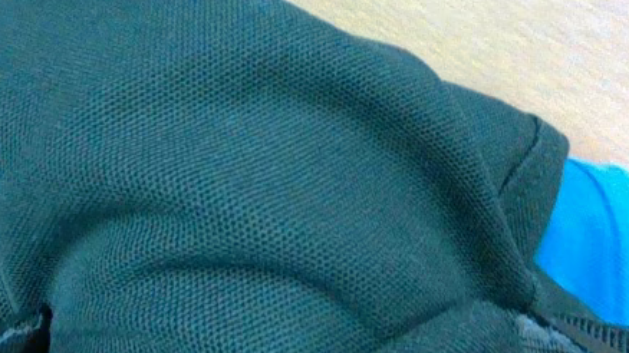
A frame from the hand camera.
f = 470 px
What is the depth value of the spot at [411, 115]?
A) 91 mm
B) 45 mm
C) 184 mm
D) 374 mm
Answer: A)
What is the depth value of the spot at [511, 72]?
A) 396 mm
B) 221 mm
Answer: B)
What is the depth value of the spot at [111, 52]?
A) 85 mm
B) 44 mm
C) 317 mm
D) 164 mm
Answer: A)
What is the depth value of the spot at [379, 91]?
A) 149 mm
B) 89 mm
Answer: B)
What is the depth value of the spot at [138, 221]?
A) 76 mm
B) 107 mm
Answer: A)
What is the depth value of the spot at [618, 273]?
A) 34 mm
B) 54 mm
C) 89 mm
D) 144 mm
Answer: D)
